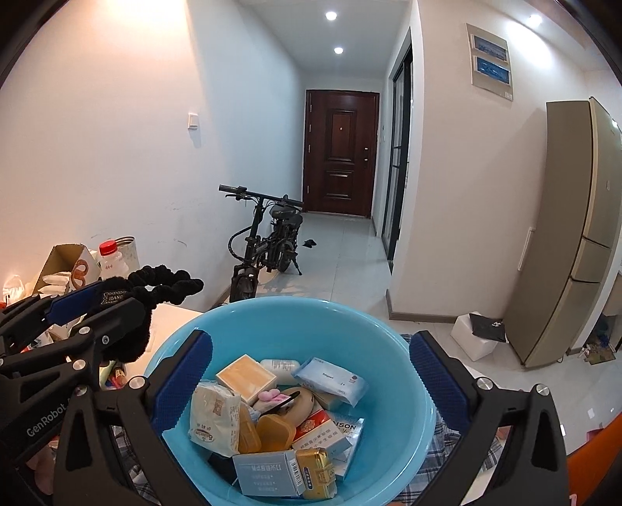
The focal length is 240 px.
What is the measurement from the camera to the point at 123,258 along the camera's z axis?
0.360 meters

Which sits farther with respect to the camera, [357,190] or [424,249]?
[357,190]

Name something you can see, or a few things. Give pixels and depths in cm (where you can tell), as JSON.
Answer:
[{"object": "bike", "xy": [264, 241]}, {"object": "basin", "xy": [280, 323], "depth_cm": 33.6}]

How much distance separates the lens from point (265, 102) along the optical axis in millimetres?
1873

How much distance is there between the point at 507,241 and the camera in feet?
3.845

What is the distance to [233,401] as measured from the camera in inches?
7.76

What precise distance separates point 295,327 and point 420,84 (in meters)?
1.467

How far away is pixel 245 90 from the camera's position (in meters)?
1.459

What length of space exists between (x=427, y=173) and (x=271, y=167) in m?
1.678

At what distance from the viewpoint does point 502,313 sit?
1.376 meters

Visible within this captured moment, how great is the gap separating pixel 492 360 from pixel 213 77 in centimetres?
252.5

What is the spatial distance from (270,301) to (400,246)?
1.399 metres

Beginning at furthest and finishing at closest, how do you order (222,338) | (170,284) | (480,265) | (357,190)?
(357,190), (480,265), (222,338), (170,284)

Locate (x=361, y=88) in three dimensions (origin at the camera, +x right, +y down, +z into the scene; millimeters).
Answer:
(788, -2711, 2956)

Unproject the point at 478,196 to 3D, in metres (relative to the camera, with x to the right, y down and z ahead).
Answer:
(0.994, -0.388, 1.120)

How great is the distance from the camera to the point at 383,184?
3033 millimetres

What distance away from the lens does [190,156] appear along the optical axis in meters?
1.094

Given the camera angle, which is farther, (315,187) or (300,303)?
(315,187)
